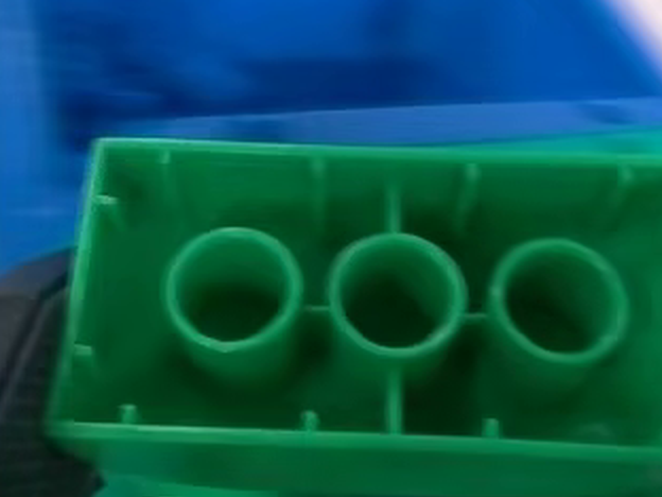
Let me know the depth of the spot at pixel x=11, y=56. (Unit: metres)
0.207 m

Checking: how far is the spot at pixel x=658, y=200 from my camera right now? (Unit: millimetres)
80 mm

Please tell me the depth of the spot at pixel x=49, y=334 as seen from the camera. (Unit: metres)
0.073 m

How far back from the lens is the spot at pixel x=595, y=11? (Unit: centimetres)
22.9 cm

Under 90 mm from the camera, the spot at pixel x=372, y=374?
yes

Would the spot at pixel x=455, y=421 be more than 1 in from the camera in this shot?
yes

